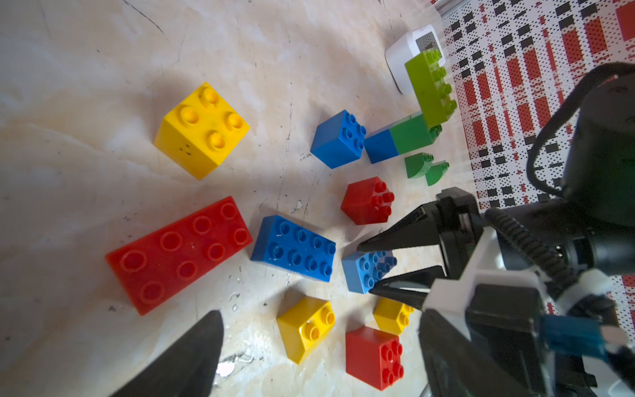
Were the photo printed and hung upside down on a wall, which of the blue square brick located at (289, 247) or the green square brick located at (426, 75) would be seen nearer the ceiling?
The blue square brick

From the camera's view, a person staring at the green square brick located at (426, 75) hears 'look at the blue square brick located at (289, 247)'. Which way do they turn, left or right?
Left

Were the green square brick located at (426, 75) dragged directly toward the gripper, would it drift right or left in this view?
Left

